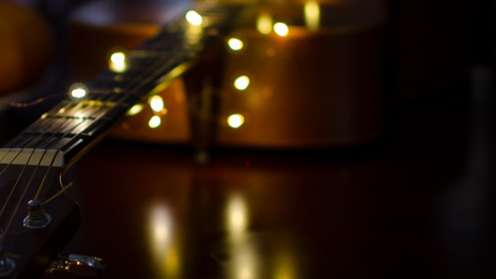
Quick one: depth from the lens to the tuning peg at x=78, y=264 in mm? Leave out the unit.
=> 781
